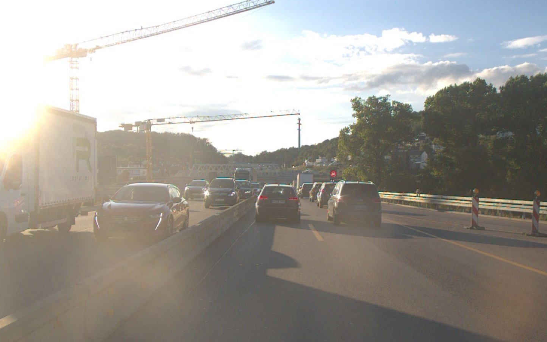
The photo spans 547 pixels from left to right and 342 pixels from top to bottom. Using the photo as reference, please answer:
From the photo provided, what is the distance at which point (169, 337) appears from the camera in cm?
613

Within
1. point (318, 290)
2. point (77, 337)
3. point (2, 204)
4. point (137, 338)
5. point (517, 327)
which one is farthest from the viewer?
point (2, 204)

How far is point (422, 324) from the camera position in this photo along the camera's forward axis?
6.54 meters

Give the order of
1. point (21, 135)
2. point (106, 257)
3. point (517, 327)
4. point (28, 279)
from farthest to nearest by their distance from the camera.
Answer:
point (21, 135)
point (106, 257)
point (28, 279)
point (517, 327)

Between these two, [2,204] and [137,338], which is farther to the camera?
[2,204]

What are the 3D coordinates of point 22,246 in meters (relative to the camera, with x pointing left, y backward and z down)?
(5.72, -14.09, 1.64)

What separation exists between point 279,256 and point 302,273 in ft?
7.82

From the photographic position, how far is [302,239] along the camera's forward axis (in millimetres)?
16437

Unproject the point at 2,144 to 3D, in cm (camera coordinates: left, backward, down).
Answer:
(652, -1492, -61)

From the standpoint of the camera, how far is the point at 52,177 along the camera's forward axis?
52.5ft

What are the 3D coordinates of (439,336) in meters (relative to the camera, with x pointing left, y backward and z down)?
(-1.67, -6.06, 1.59)

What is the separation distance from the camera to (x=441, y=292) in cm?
860

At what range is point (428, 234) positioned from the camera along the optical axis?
61.5 feet

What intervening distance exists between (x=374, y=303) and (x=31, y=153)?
10.6 metres

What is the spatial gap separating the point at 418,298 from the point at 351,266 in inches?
126

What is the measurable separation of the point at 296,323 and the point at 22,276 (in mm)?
5286

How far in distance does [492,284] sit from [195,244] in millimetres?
5745

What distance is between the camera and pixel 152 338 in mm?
5971

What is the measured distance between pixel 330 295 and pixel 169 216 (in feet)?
26.2

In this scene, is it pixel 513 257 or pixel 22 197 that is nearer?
pixel 513 257

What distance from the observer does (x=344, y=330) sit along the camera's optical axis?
20.8 feet

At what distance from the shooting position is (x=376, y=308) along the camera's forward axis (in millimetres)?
7423

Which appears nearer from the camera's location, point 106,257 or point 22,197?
point 106,257
